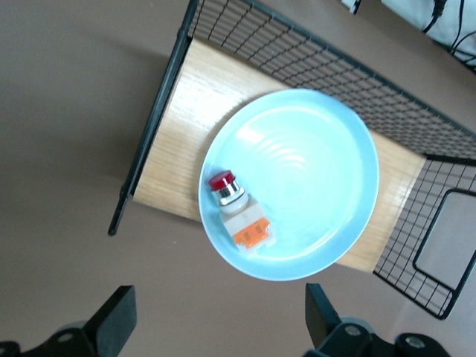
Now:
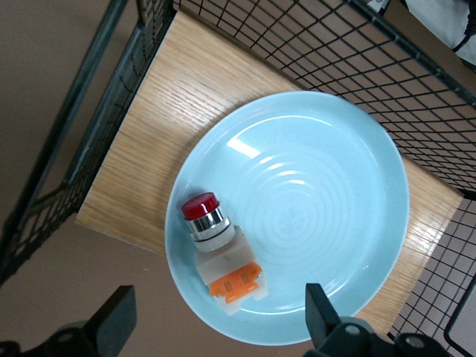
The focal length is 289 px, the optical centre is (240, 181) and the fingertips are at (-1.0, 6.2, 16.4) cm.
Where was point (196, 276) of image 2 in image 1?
[223, 232]
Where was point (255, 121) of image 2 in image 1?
[257, 114]
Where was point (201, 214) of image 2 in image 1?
[223, 186]
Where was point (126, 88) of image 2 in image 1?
[163, 100]
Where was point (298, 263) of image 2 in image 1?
[298, 219]
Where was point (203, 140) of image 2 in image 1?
[220, 133]
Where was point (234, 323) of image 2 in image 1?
[253, 266]
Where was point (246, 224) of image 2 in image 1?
[256, 192]
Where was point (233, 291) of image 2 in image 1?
[251, 240]
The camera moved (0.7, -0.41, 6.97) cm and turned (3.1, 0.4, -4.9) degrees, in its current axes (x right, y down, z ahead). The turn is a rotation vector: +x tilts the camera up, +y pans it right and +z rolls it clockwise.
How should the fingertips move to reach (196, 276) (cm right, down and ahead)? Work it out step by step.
Match in image 1: (223, 232)
Lens distortion: small
Without the rotation = (223, 232) rotated by (-3.1, -0.4, 4.9) degrees = (216, 247)
Disparity in y = 247 - 276 = -29 px
Pixels from centre = 247 - 181 = 66 px
Depth = (focal length * move down - pixels from centre * move ahead) / disparity = (289 * (-0.41) - 66 * 6.97) / (-29) = (-118.49 - 460.02) / (-29) = -578.51 / (-29) = 19.9 cm
Right of the camera = (x - centre x) * depth / focal length = (196 - 240) * 19.9 / 289 = -3.0 cm
Down from the camera = (y - centre y) * depth / focal length = (276 - 181) * 19.9 / 289 = 6.5 cm
Offset = (right, down, depth) - fingertips = (-3.0, 6.5, 19.9) - (-1.0, 6.2, 16.4) = (-2.0, 0.3, 3.5) cm
Between the fingers? no
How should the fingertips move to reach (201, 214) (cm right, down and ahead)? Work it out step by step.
Match in image 1: (223, 186)
Lens distortion: small
Without the rotation = (223, 186) rotated by (-3.1, -0.4, 4.9) degrees = (220, 200)
Disparity in x = 220 - 201 = 19 px
Pixels from centre = 220 - 240 = -20 px
Depth = (focal length * move right - pixels from centre * move ahead) / disparity = (289 * 0.7 - (-20) * 6.97) / 19 = (202.3 - (-139.4)) / 19 = 341.7 / 19 = 18.0 cm
Right of the camera = (x - centre x) * depth / focal length = (201 - 240) * 18.0 / 289 = -2.4 cm
Down from the camera = (y - centre y) * depth / focal length = (214 - 181) * 18.0 / 289 = 2.1 cm
Offset = (right, down, depth) - fingertips = (-2.4, 2.1, 18.0) - (-1.0, 6.2, 16.4) = (-1.4, -4.1, 1.6) cm
Between the fingers? no
